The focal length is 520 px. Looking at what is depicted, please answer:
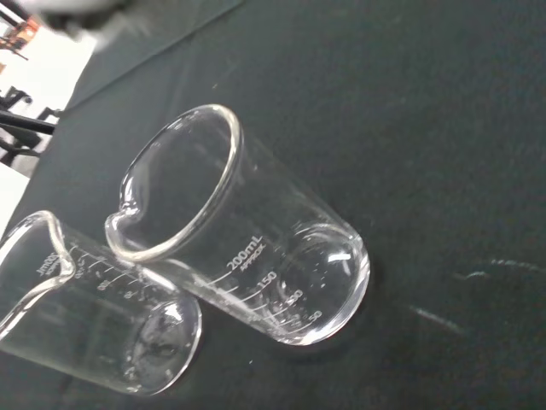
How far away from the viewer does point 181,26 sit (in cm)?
54.2

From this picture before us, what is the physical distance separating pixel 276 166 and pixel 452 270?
8.2 centimetres

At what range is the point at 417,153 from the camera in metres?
0.253

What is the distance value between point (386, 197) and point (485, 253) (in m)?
0.058

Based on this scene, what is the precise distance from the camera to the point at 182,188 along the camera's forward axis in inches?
8.94

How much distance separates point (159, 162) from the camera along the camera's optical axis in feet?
0.732

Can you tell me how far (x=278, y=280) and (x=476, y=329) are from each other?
0.075m

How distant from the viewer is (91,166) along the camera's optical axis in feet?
1.644

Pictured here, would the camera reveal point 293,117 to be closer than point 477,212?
No

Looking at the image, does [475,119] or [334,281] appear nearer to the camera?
[334,281]

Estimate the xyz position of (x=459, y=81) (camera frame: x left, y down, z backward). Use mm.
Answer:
(-92, -62, -261)

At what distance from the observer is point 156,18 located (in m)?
0.602

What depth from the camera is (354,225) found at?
0.255 m

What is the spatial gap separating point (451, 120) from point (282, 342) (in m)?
0.132

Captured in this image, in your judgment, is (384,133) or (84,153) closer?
(384,133)

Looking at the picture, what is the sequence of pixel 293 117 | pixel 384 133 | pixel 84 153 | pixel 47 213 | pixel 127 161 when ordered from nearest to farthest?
pixel 47 213, pixel 384 133, pixel 293 117, pixel 127 161, pixel 84 153

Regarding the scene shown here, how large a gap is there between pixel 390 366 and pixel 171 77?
1.205 ft

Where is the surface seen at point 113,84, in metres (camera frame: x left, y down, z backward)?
(0.180, -0.136, -0.583)

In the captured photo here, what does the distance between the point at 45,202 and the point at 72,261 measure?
32.8 cm

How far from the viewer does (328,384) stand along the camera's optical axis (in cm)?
21.9

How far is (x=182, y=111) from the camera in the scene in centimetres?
44.0

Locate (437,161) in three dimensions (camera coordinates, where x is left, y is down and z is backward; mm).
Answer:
(-75, -21, -244)

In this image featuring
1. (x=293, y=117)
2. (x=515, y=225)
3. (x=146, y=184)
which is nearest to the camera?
(x=515, y=225)
